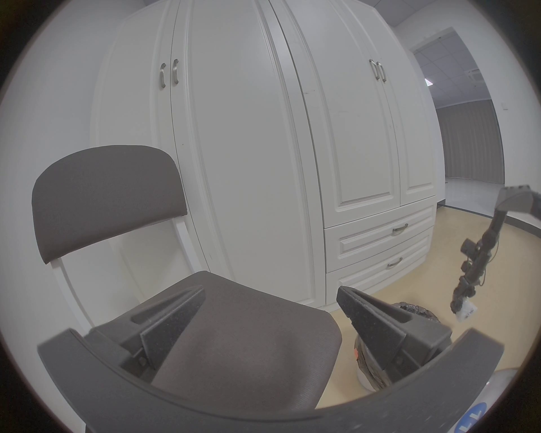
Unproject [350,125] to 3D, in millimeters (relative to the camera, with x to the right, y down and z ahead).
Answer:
(269, -306, 402)

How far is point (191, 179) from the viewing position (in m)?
0.379

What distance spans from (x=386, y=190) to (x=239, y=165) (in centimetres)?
55.4

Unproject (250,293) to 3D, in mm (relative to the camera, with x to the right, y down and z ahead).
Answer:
(-36, 144, 255)

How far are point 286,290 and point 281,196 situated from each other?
34.3 cm

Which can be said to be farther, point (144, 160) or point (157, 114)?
point (157, 114)

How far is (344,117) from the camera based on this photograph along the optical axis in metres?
0.393

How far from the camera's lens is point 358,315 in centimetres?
6.3

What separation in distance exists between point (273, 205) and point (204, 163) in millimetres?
232

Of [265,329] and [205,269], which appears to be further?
[205,269]

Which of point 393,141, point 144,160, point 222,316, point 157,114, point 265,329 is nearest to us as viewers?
point 265,329

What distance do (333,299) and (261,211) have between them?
499 mm

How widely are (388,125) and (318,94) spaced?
12.48 inches

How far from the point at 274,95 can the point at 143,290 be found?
83.3 cm

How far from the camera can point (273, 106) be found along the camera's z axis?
1.189 feet

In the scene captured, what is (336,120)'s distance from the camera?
0.393 meters

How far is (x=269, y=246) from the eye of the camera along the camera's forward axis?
45.6 centimetres

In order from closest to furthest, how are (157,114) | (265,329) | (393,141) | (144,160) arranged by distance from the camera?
(265,329)
(144,160)
(157,114)
(393,141)

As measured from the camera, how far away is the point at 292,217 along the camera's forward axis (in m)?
0.444

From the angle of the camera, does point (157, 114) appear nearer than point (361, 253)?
Yes

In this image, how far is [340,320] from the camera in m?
0.531

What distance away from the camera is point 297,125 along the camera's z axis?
38.4 cm

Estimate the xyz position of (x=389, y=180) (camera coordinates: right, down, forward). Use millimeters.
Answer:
(474, -146, 468)
